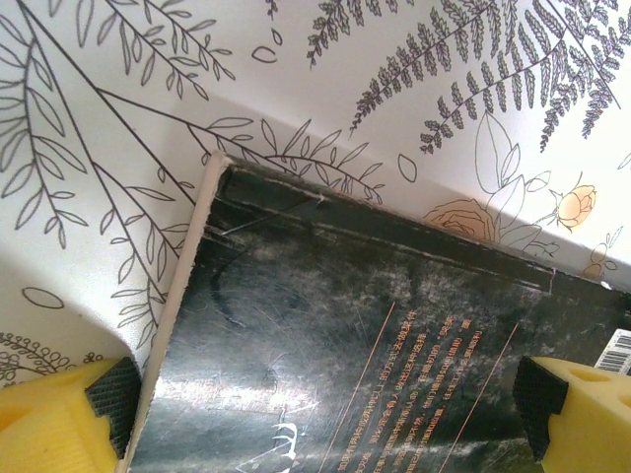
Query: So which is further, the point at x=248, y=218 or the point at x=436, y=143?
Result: The point at x=436, y=143
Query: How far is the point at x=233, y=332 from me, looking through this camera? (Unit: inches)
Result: 3.4 in
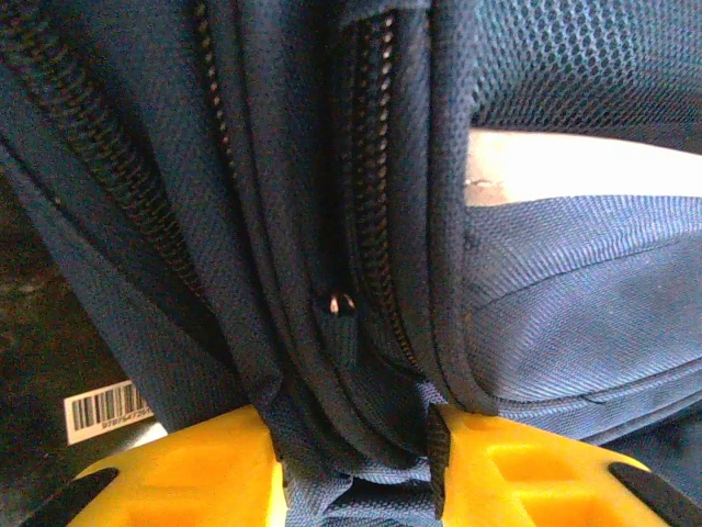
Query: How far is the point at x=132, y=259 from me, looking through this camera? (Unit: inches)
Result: 2.7 in
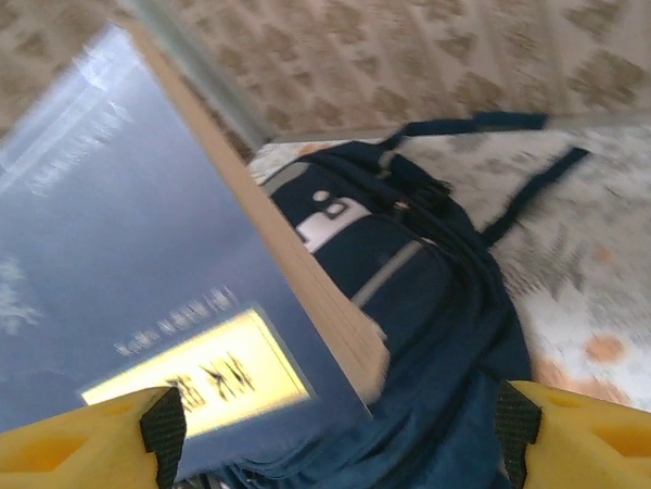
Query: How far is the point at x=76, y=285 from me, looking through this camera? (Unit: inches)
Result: 5.8 in
